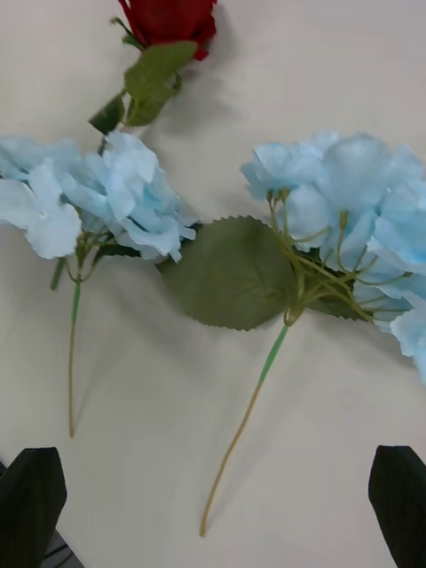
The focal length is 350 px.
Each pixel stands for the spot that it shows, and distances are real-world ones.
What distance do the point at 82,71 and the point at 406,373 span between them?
1.344ft

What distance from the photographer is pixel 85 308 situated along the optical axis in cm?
34.9

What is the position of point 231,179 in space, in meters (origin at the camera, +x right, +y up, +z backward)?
(0.018, 0.086, -0.283)

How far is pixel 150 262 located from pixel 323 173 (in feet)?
0.605

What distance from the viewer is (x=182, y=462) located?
11.60 inches

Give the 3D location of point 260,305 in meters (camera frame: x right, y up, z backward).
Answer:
(0.039, -0.016, -0.264)

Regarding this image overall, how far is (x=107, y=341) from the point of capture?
1.099ft

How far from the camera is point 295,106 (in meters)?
0.262

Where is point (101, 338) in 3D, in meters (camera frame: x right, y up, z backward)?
(-0.104, -0.052, -0.339)

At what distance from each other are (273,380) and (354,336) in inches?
2.64

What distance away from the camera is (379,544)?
0.745 feet

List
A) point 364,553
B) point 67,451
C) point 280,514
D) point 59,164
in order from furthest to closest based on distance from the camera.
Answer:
1. point 67,451
2. point 280,514
3. point 364,553
4. point 59,164

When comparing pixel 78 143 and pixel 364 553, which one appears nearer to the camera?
pixel 364 553

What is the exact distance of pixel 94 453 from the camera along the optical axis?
0.339 metres

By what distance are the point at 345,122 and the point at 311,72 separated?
0.050 m

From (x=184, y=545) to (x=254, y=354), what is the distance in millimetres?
177

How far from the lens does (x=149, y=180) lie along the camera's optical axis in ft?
0.686

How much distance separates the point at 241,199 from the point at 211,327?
10.6cm

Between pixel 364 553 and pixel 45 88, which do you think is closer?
pixel 364 553

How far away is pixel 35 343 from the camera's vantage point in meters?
0.382

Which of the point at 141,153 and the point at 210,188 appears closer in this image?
the point at 141,153

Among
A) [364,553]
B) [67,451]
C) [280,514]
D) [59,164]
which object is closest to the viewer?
[59,164]

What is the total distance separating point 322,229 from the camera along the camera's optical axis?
7.32 inches
